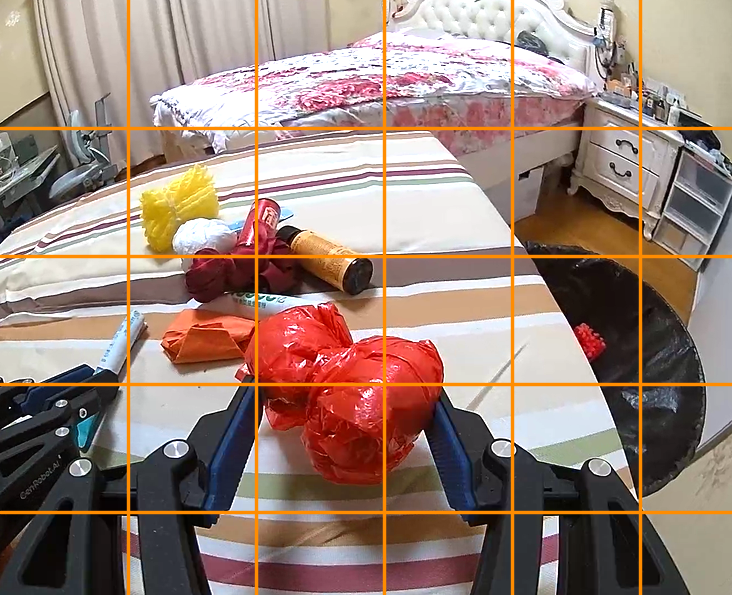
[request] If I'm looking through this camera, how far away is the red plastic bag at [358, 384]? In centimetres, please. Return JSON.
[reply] {"result_cm": 9.3}
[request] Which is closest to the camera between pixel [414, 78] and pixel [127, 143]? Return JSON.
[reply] {"result": "pixel [414, 78]"}
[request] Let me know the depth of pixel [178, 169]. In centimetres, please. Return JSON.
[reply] {"result_cm": 38.9}
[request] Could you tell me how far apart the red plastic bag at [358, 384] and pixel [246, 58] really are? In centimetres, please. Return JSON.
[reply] {"result_cm": 309.0}
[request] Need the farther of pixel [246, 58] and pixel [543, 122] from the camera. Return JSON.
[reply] {"result": "pixel [246, 58]"}
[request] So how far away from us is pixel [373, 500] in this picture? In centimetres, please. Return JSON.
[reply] {"result_cm": 11.8}
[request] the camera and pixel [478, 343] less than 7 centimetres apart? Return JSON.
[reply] {"result": false}
